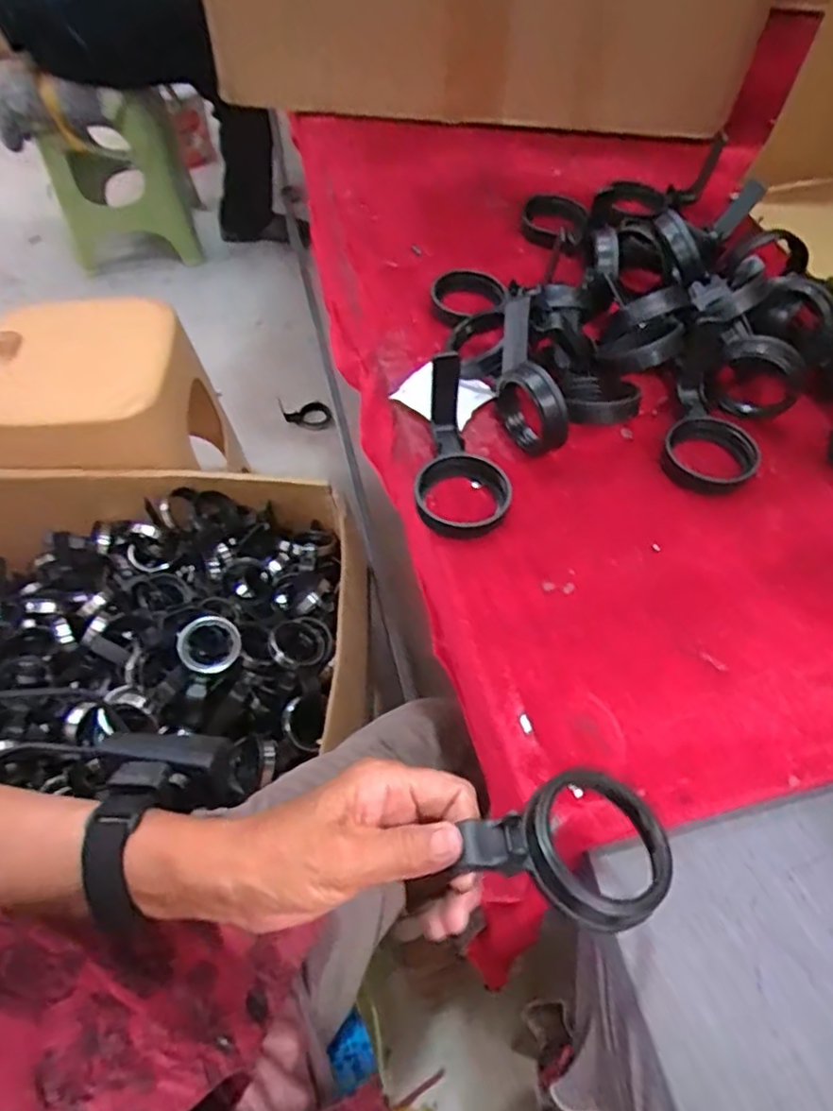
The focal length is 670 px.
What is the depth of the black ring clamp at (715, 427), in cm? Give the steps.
Endpoints: (700, 376), (701, 494)
Actual size ≈ 9.3 cm
Size in pixels = √((701 − 700)² + (494 − 376)²) = 118 px
Distance = focal length × actual size ÷ size in pixels = 670 × 9.3 ÷ 118 = 52.8 cm
